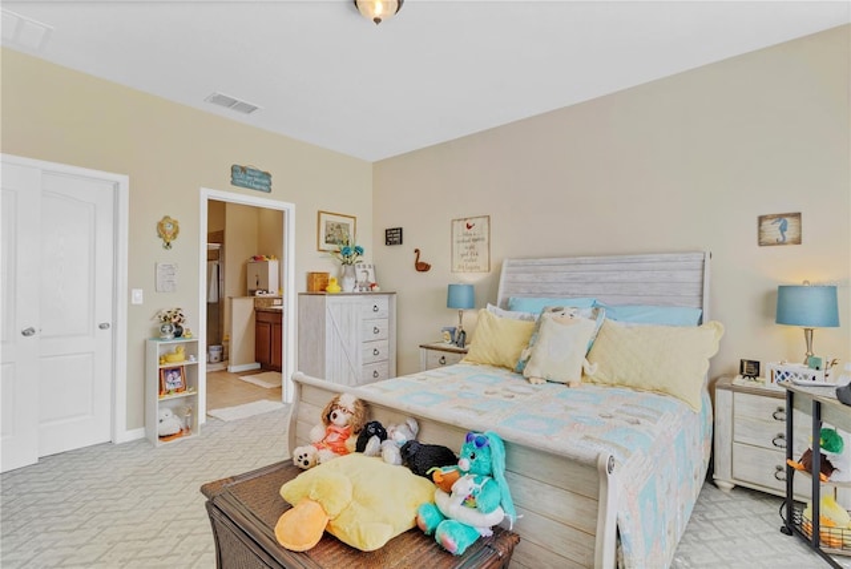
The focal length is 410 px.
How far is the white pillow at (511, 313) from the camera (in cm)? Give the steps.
Edge pixels: (485, 307), (535, 320)
Actual span ≈ 40.8 cm
Span in the image = √((535 − 485)² + (320 − 307)²) = 52 px
Distance = focal length × actual span ÷ span in the image = 410 × 40.8 ÷ 52 = 321.7 cm
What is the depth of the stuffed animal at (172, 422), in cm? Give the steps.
Edge pixels: (165, 408), (165, 437)
Actual span ≈ 23.8 cm
Span in the image = 437 − 408 = 29 px
Distance = focal length × actual span ÷ span in the image = 410 × 23.8 ÷ 29 = 336.5 cm
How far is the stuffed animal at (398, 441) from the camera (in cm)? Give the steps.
Edge pixels: (408, 417), (393, 465)
Actual span ≈ 20.2 cm
Span in the image = √((408 − 393)² + (465 − 417)²) = 50 px
Distance = focal length × actual span ÷ span in the image = 410 × 20.2 ÷ 50 = 165.6 cm
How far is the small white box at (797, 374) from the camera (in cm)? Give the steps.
Edge pixels: (765, 380), (836, 382)
Actual span ≈ 39.2 cm
Span in the image = √((836 − 765)² + (382 − 380)²) = 71 px
Distance = focal length × actual span ÷ span in the image = 410 × 39.2 ÷ 71 = 226.4 cm
